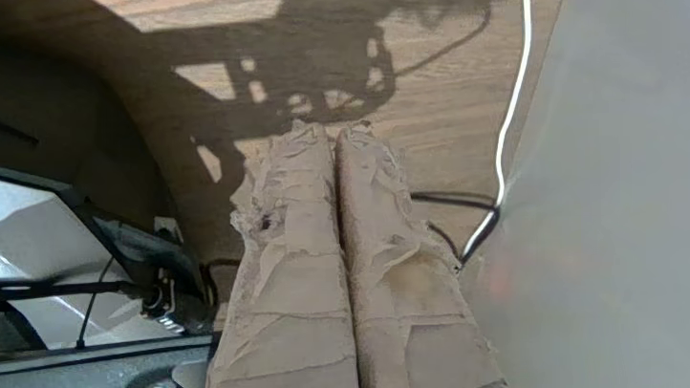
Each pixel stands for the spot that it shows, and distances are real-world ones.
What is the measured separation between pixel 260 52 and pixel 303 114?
0.104m

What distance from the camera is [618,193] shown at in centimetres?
63.1

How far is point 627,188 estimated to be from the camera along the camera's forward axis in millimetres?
616

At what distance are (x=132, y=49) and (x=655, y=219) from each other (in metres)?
0.507

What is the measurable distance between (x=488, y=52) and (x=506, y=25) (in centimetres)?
3.4

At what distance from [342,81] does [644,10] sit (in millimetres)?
287

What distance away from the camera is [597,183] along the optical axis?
2.175ft

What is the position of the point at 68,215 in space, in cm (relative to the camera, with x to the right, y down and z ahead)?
(-19.0, 1.5, 40.6)

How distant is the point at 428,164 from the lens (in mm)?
819

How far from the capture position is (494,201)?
0.915 meters

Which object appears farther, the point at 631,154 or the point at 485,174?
the point at 485,174

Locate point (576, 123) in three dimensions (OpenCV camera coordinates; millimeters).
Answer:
(245, -75, 686)

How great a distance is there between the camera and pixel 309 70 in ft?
2.124

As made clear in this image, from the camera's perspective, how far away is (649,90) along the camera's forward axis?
55.8 cm

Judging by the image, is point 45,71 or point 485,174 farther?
point 485,174

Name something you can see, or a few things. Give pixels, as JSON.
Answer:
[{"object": "white cable", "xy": [528, 29]}]

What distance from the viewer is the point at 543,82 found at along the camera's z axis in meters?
0.742
